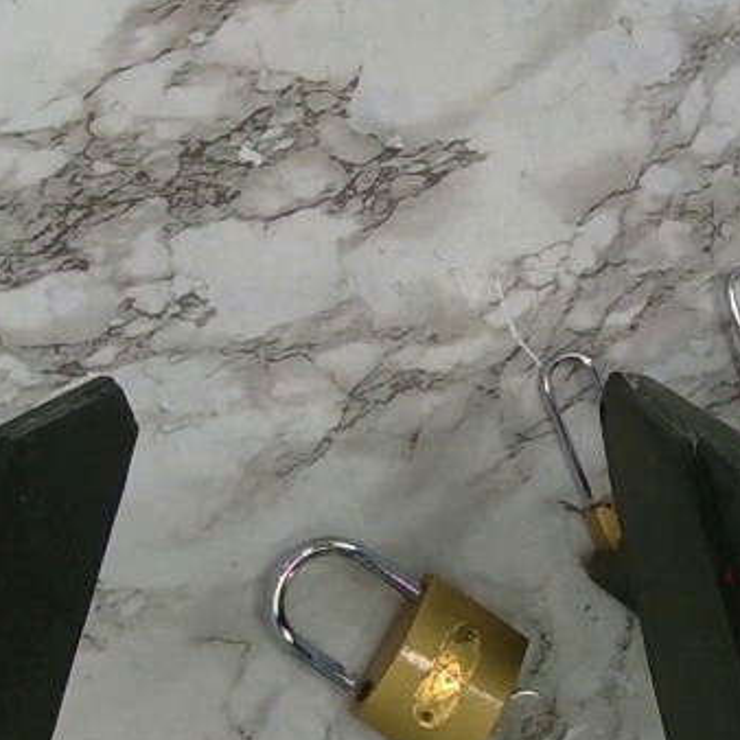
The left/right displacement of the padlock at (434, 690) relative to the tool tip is 1.5 centimetres to the right.
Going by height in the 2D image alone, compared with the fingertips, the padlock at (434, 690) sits lower.
